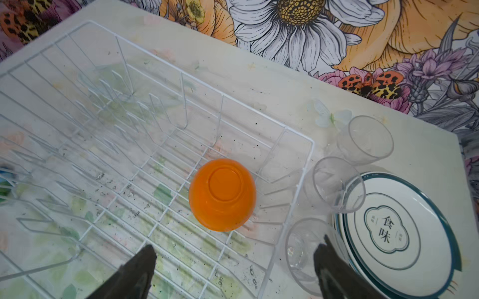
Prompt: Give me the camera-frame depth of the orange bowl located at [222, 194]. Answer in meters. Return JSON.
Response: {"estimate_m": 0.243}

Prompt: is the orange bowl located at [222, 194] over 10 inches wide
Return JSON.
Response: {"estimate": false}

